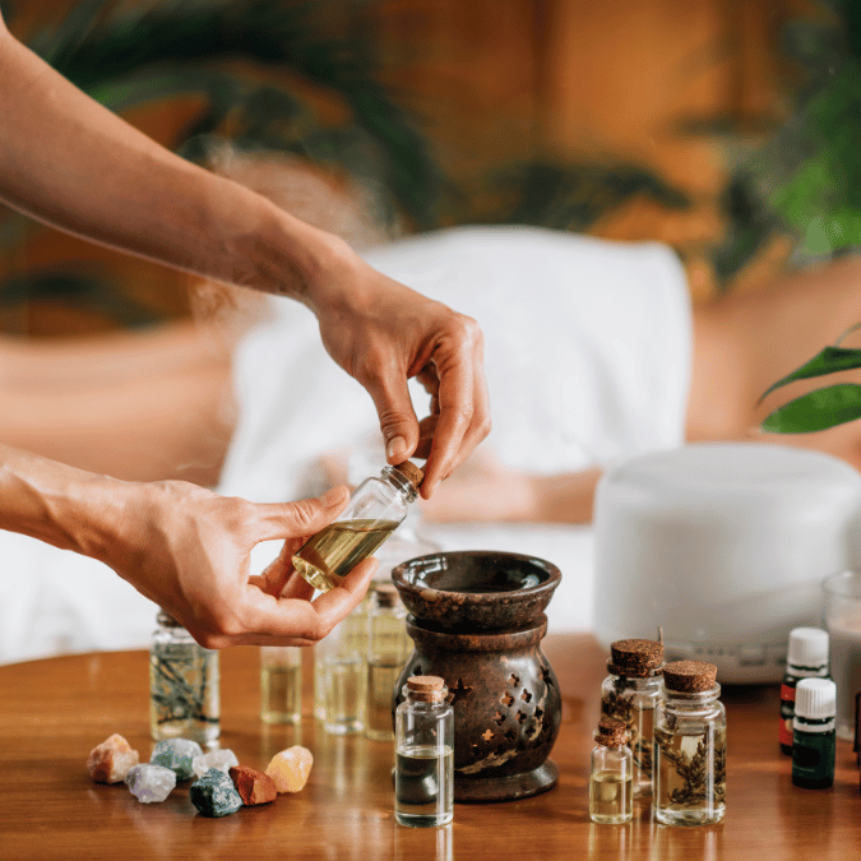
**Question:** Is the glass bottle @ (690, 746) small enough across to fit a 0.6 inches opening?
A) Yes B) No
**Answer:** B) No

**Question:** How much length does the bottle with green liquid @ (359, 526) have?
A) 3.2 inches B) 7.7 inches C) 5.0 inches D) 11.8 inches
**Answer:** A) 3.2 inches

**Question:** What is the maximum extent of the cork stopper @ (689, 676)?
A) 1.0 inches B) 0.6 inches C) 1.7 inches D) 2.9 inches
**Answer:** A) 1.0 inches

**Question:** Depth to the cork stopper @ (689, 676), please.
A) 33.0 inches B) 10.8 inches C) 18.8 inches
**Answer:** A) 33.0 inches

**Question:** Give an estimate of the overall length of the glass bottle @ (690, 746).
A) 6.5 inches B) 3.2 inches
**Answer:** B) 3.2 inches

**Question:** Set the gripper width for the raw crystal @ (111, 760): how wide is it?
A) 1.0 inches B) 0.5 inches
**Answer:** A) 1.0 inches

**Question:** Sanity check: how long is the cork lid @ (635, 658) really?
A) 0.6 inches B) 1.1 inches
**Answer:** B) 1.1 inches

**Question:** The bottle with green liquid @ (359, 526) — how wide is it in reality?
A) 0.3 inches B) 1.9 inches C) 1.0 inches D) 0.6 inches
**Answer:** C) 1.0 inches

